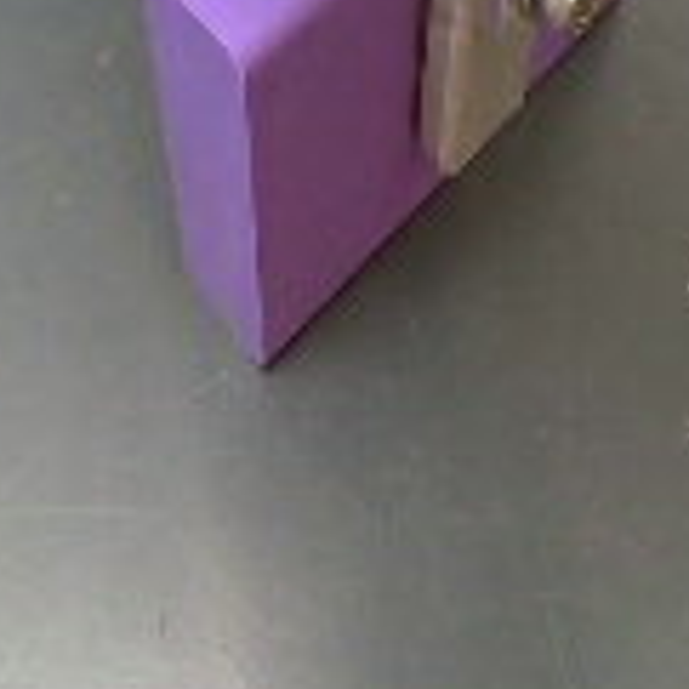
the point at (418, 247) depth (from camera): 0.155 meters
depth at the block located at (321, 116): 0.128 meters
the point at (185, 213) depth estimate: 0.148 meters
